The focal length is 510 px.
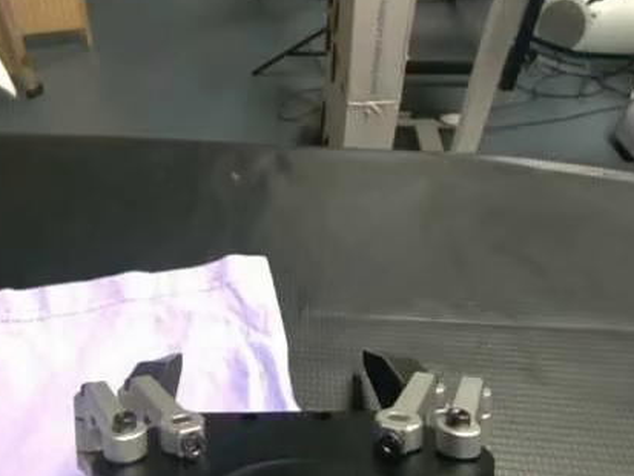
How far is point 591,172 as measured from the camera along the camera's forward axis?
13.04 inches

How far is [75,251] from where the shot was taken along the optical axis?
0.887 ft

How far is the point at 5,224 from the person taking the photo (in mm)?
284

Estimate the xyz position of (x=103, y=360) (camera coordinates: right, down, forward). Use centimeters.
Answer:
(-9.7, 5.6, 22.1)

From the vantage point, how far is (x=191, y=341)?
9.08 inches

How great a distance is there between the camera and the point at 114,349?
0.226m

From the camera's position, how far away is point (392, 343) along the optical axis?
236 mm

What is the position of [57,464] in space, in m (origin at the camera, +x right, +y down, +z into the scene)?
(-0.102, 0.089, 0.187)

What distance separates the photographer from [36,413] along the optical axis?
0.201 m

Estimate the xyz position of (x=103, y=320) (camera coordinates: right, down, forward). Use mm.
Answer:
(-104, 40, 237)

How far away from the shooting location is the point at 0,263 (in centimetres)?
26.2

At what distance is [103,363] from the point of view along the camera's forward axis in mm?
220
